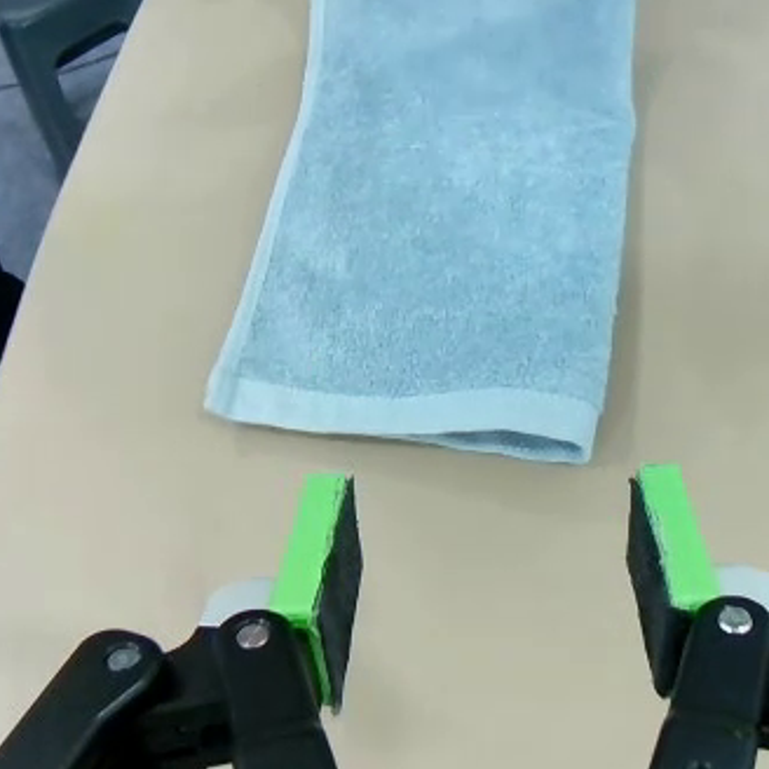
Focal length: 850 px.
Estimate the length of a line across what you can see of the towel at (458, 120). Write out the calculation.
Physical span: about 17.2 cm
Edge pixels: (303, 101), (628, 141)
Span in the image = sqrt((628 - 303)^2 + (141 - 101)^2) = 327 px
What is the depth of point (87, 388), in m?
0.36
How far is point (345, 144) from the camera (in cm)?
42.5
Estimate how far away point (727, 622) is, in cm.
10.0
